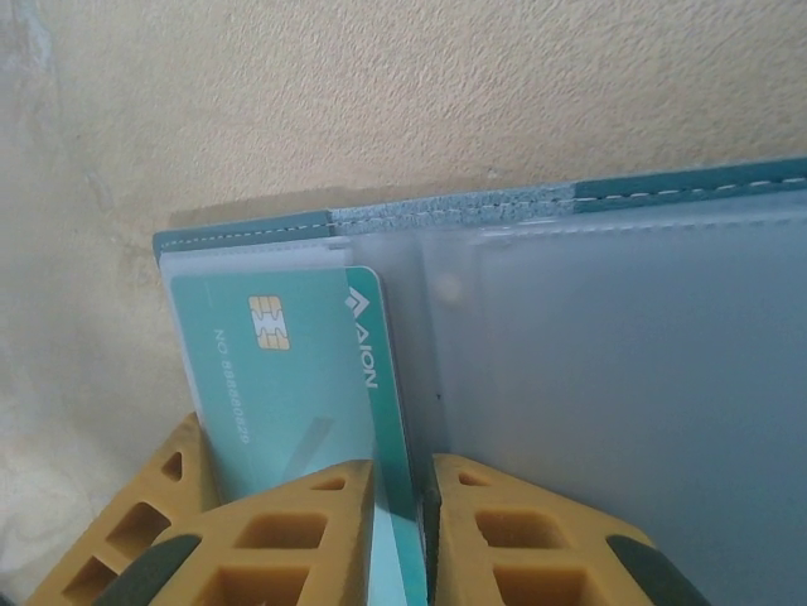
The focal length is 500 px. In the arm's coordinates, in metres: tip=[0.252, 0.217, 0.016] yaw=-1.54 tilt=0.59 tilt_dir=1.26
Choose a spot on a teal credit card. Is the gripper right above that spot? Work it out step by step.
Teal credit card: at (290, 352)
Where the gripper would land: (405, 478)
Gap right in the image ≈ -0.026 m
Gap up in the image ≈ 0.021 m
Image right, in the arm's axes = (cos(yaw), sin(yaw)) = (cos(-1.54), sin(-1.54)) = (0.031, -1.000)
Image up, in the arm's axes = (-sin(yaw), cos(yaw)) = (1.000, 0.031)
Move = gap right · image right + gap up · image up = -0.026 · (0.031, -1.000) + 0.021 · (1.000, 0.031) = (0.020, 0.027) m
New position = tip + move = (0.252, 0.217) + (0.020, 0.027) = (0.272, 0.244) m
Length of the move = √(0.020² + 0.027²) = 0.034 m
Lined up (within 0.02 m)? 0.034 ≥ 0.02, so no
